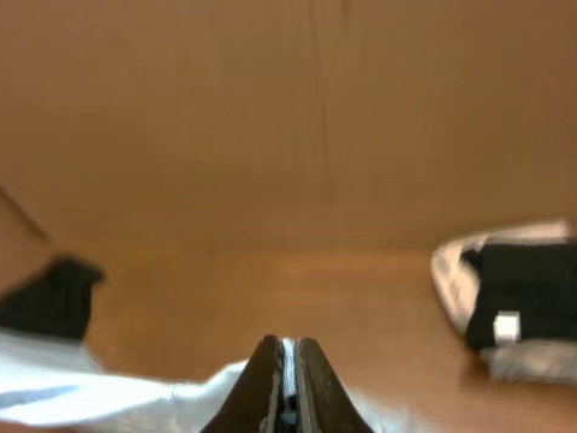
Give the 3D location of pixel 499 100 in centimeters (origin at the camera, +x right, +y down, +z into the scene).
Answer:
(32.1, -17.6, 58.8)

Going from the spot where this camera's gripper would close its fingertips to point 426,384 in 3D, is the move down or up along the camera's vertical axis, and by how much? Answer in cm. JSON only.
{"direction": "down", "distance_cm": 23.3}

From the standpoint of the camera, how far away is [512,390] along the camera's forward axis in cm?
59.0

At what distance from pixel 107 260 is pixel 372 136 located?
0.736 m

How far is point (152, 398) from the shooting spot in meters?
0.674

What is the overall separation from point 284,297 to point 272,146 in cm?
31.0

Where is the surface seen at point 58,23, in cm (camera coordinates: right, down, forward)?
(-37.3, -31.3, 62.4)

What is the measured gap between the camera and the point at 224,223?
0.912 m

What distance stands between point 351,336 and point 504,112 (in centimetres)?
45.2

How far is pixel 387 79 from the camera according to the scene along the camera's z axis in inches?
23.52

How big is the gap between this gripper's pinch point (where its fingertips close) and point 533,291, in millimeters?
577

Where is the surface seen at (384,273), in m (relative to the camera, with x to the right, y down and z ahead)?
(0.198, 0.118, 0.809)

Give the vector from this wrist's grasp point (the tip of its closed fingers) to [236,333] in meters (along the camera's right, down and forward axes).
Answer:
(-0.101, 0.193, 0.663)

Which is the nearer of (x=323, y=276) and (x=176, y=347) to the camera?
(x=176, y=347)

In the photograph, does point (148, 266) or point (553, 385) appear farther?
point (148, 266)

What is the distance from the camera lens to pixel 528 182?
684 mm

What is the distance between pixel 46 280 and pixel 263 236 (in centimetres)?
55.4

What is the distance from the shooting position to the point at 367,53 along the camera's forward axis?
0.574 metres

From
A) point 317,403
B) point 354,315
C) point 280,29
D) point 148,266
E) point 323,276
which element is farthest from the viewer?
point 148,266

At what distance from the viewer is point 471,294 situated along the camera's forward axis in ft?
2.063

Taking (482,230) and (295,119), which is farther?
(482,230)

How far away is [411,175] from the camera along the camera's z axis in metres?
0.718

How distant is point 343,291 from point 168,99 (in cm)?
49.5

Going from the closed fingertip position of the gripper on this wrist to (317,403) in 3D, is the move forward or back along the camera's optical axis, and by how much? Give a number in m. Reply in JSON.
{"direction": "back", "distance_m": 0.033}

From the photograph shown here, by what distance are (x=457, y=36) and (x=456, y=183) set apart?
27.0 cm

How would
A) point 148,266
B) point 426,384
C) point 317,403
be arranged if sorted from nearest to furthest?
point 317,403 → point 426,384 → point 148,266

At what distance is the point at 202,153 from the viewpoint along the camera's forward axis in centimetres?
77.1
